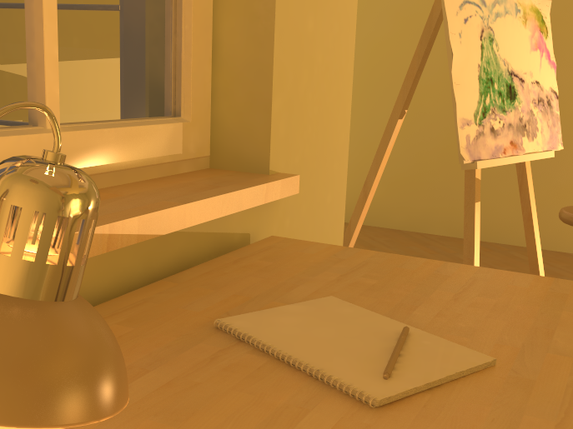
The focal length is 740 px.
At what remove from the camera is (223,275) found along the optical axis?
123 centimetres

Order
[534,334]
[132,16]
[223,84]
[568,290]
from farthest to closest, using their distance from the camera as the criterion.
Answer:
[223,84], [132,16], [568,290], [534,334]

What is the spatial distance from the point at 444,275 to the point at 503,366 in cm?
41

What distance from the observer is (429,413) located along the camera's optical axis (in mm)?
757

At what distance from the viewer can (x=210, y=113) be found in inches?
61.8

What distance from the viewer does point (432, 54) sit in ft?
15.8

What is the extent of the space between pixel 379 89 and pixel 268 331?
4.23 metres

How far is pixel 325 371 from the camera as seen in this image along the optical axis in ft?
2.71

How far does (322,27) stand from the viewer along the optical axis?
5.65 ft

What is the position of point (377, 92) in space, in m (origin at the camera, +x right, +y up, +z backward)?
(0.62, 0.83, -5.02)

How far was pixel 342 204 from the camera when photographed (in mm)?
1981

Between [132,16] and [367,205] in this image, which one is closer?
[132,16]

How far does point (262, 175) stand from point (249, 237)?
137mm

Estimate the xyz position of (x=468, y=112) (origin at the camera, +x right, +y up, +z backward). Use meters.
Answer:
(0.71, 0.40, -2.87)

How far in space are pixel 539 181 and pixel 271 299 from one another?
390cm

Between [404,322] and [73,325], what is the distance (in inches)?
28.1

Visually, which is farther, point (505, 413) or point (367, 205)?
point (367, 205)

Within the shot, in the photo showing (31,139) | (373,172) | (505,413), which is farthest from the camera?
(373,172)

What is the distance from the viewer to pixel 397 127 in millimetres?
3549

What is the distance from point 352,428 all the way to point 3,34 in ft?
2.51

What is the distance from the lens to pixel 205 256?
1.38 meters

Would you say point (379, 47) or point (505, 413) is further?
point (379, 47)

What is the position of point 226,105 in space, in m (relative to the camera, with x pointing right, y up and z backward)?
(-0.13, 0.23, -1.59)
